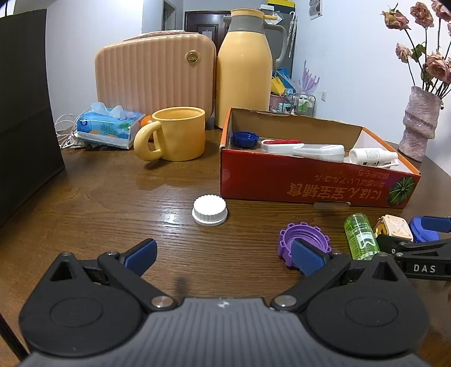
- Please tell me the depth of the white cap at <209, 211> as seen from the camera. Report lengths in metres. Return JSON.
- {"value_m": 0.232}
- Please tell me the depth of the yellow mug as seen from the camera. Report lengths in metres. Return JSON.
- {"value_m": 0.325}
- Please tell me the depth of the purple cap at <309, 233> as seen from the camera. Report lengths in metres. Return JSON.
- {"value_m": 0.210}
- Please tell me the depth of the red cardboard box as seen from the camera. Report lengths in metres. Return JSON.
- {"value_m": 0.251}
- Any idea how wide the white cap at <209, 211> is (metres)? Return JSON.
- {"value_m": 0.040}
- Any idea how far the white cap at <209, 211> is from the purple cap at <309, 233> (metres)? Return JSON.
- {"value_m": 0.113}
